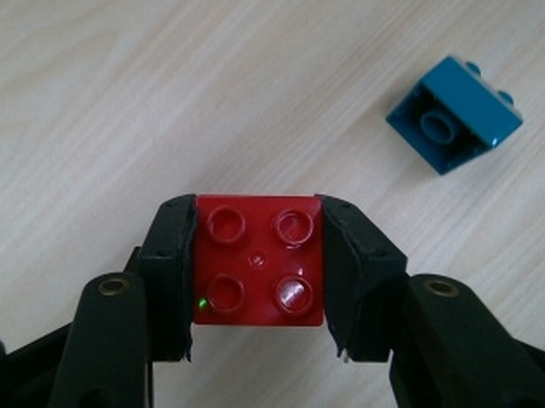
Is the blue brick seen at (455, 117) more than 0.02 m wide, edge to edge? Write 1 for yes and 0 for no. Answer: 1
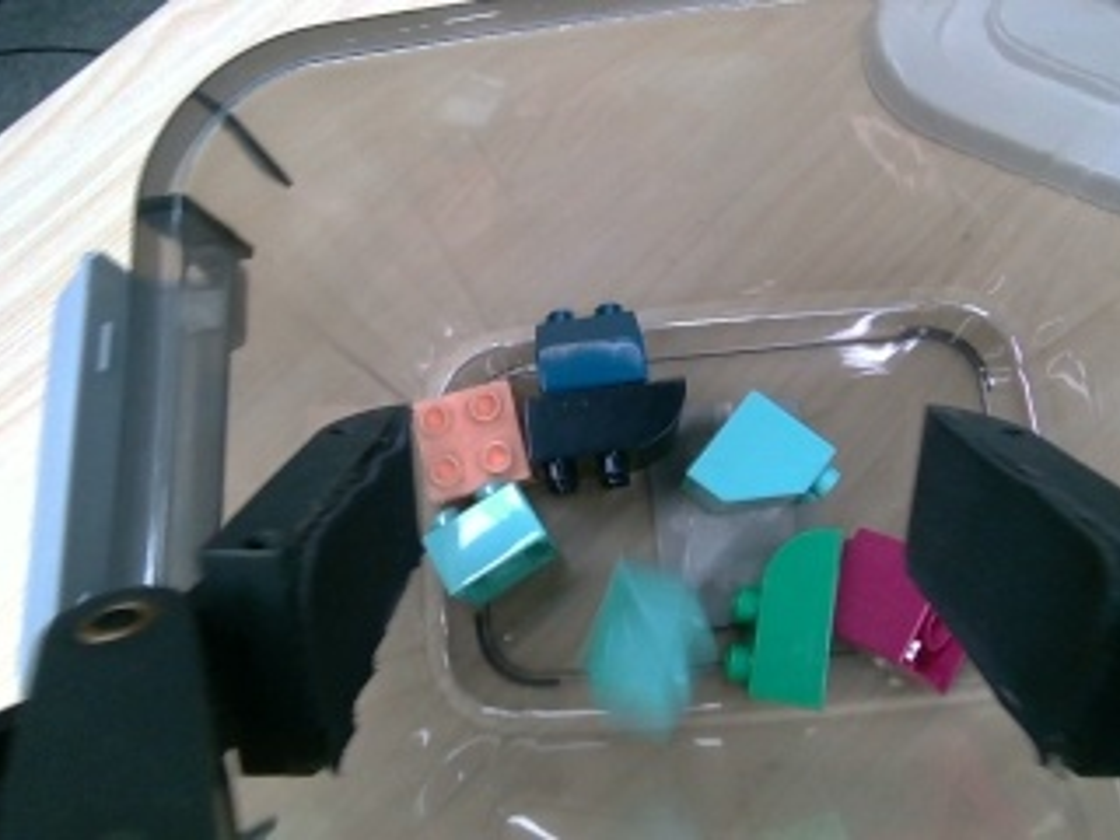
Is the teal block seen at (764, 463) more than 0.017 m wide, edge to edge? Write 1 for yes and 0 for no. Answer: 1
